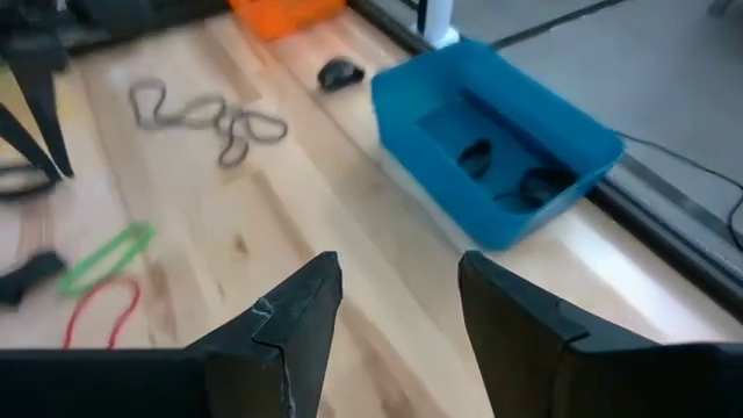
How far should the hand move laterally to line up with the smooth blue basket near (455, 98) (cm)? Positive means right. 8.2
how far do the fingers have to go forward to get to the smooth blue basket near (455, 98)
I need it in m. 0.327
